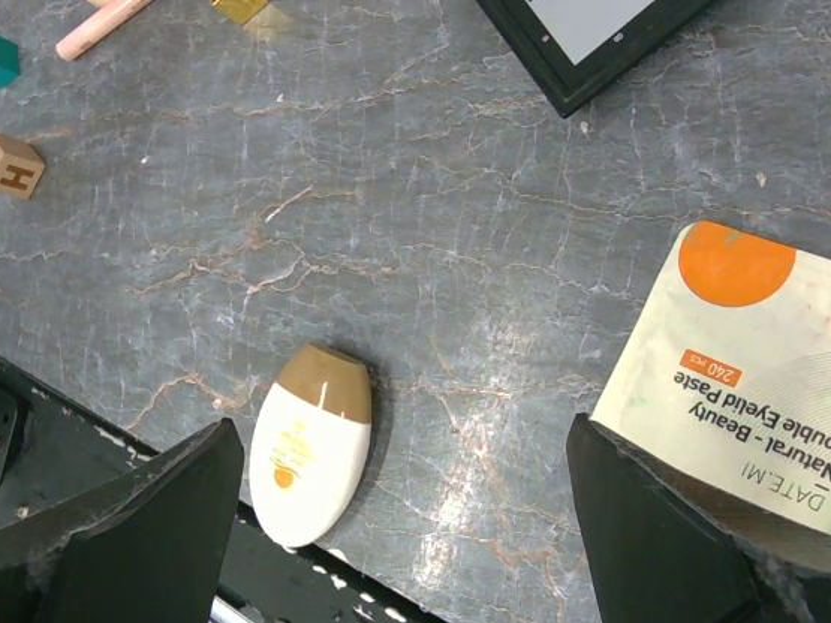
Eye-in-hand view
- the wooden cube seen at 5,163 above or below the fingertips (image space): above
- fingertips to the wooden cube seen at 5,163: 0.406 m
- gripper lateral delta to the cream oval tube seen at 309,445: left 0.045 m
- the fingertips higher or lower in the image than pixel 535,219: lower
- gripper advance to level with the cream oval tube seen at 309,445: 0.078 m
